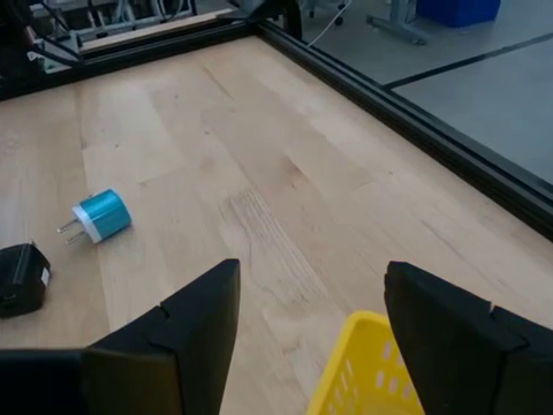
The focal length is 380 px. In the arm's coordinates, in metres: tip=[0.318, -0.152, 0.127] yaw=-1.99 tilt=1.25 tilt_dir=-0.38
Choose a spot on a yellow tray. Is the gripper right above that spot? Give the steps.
Yellow tray: pixel (366, 386)
Spot straight below the gripper: (316, 385)
Error right in the image ≈ 0.025 m
Error up in the image ≈ 0.017 m
Image right, in the arm's axes = (cos(yaw), sin(yaw)) = (cos(-1.99), sin(-1.99)) = (-0.407, -0.913)
Image up, in the arm's axes = (-sin(yaw), cos(yaw)) = (0.913, -0.407)
Move = error right × image right + error up × image up = 0.025 × (-0.407, -0.913) + 0.017 × (0.913, -0.407) = (0.005, -0.030) m
New position = tip + move = (0.318, -0.152) + (0.005, -0.030) = (0.323, -0.182) m
Distance to move = √(0.005² + (-0.030)²) = 0.030 m
Lined up (within 0.02 m)? 0.030 ≥ 0.02, so no
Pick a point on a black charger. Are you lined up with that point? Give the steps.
Black charger: pixel (10, 294)
Spot straight below the gripper: (316, 385)
Error right in the image ≈ -0.196 m
Error up in the image ≈ 0.082 m
Image right, in the arm's axes = (cos(yaw), sin(yaw)) = (cos(-1.99), sin(-1.99)) = (-0.407, -0.913)
Image up, in the arm's axes = (-sin(yaw), cos(yaw)) = (0.913, -0.407)
Move = error right × image right + error up × image up = -0.196 × (-0.407, -0.913) + 0.082 × (0.913, -0.407) = (0.155, 0.146) m
New position = tip + move = (0.318, -0.152) + (0.155, 0.146) = (0.473, -0.006) m
Distance to move = √(0.155² + 0.146²) = 0.213 m
Lined up (within 0.02 m)? 0.213 ≥ 0.02, so no
